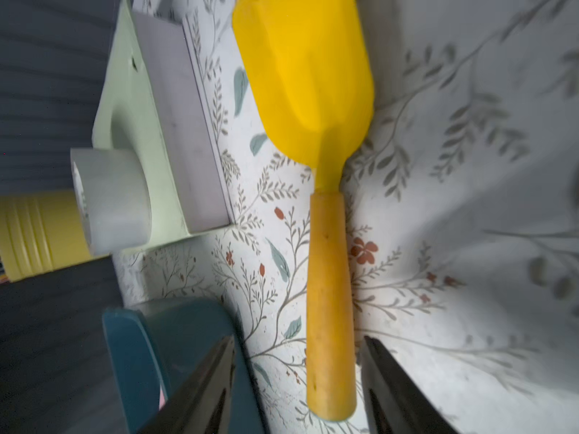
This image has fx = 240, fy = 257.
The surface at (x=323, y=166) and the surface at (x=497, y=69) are 71 millimeters apart.
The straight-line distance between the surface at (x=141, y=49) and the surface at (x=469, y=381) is 268 millimeters.
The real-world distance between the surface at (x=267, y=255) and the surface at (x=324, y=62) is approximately 122 millimeters.
